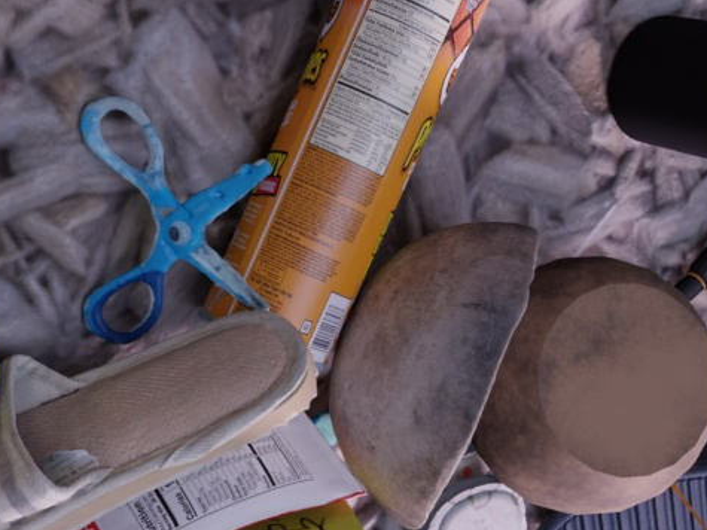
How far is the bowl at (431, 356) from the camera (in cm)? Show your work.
Edge pixels: (521, 225), (398, 524)
True size ≈ 17.9 cm
Size in pixels = √((521 − 398)² + (524 − 225)²) = 323 px
Focal length ≈ 1370 px
Distance = focal length × true size ÷ size in pixels = 1370 × 17.9 ÷ 323 = 75.9 cm
